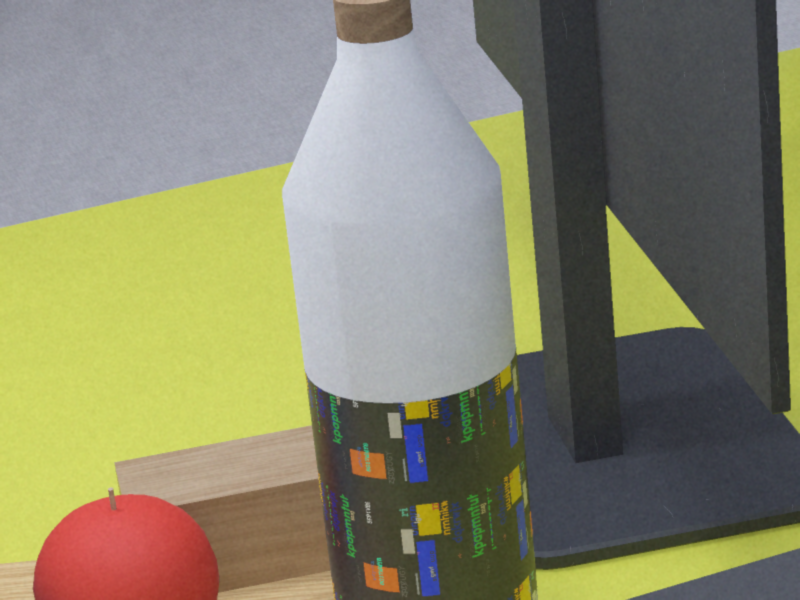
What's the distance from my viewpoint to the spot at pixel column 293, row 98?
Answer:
144.0 in
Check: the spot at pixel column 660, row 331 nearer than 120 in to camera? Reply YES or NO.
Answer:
YES
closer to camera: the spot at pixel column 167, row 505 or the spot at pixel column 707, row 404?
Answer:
the spot at pixel column 167, row 505
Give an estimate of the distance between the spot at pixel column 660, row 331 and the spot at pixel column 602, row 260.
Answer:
7.2 in
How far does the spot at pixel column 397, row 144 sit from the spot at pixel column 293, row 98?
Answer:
108.9 in
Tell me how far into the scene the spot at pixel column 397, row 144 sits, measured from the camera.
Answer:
35.8 in
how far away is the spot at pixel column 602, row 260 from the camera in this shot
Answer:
45.2 in
